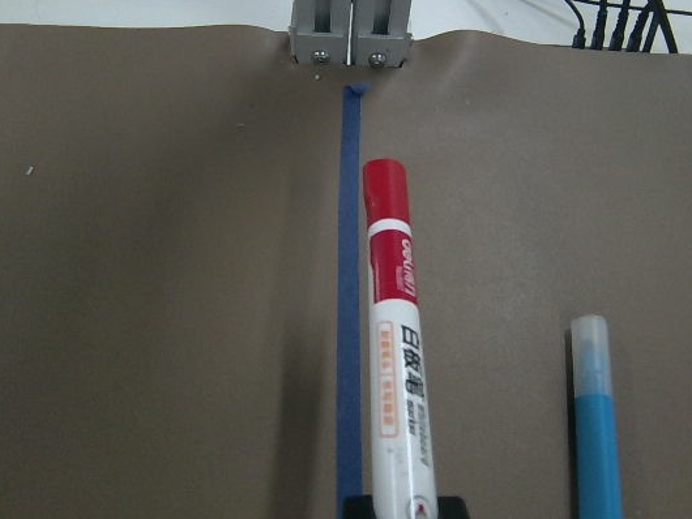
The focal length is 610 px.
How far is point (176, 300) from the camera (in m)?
0.27
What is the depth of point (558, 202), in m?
0.32
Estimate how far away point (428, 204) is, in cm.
31.1
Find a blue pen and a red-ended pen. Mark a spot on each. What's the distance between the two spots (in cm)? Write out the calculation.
Blue pen: pixel (598, 470), depth ≈ 23.4 cm
Red-ended pen: pixel (401, 427), depth ≈ 15.3 cm
Difference across the image ≈ 9.3 cm
Depth difference = 23.4 - 15.3 = 8.1 cm
Distance = √(difference across the image² + depth difference²) = √(9.3² + 8.1²) = 12.3 cm
